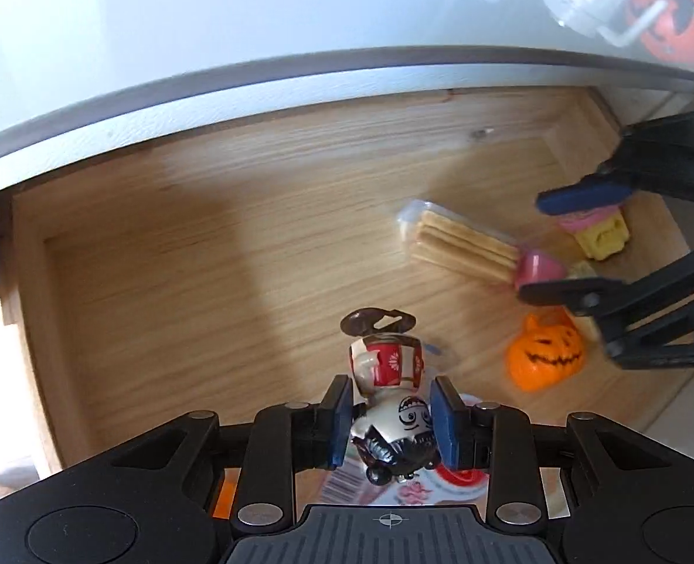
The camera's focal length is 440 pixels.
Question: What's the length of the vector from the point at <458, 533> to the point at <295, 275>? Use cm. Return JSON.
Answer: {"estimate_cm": 20.7}

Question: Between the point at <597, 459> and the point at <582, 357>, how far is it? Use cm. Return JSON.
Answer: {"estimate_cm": 20.9}

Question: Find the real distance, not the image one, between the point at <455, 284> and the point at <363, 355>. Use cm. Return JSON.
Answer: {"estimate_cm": 14.6}

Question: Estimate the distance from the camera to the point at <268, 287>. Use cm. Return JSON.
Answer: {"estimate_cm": 24.7}

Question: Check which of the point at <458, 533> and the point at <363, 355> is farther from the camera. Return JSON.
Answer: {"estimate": "point at <363, 355>"}

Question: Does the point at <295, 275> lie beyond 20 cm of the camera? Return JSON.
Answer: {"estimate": true}

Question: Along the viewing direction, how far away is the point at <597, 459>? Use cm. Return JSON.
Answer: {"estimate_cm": 6.7}

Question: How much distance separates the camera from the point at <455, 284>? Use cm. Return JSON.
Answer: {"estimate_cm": 27.3}

